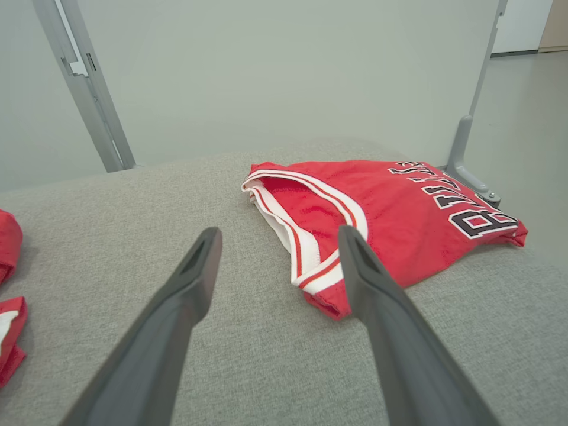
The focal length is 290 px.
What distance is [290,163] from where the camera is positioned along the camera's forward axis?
396 millimetres

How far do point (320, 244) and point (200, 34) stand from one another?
1.836ft

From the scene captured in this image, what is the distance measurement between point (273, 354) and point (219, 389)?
0.04 metres

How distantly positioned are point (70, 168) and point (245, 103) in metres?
0.44

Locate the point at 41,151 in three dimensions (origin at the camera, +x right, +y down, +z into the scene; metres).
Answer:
(-0.538, -0.137, 0.597)

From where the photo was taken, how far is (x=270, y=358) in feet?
0.59

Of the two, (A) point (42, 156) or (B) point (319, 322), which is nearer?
(B) point (319, 322)

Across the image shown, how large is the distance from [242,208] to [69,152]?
55.8 cm

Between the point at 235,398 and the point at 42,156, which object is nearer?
the point at 235,398

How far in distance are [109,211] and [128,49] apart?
1.404ft

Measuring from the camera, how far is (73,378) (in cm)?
17.0

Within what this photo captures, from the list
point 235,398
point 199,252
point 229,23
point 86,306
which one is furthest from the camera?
point 229,23

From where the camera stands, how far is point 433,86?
31.99 inches

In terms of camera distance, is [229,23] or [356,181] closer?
[356,181]

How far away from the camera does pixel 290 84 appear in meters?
0.69

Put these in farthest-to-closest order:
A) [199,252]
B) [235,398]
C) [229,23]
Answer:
[229,23]
[235,398]
[199,252]

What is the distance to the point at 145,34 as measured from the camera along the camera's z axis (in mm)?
547

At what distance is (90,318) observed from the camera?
0.20m

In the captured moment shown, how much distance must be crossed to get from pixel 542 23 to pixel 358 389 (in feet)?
13.20

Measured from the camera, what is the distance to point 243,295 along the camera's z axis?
21.7 centimetres

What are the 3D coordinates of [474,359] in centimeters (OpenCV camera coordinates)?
(11.9, 9.2, 18.4)

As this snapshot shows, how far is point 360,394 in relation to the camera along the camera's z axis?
0.545 ft

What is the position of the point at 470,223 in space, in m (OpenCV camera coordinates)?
(0.157, 0.009, 0.250)
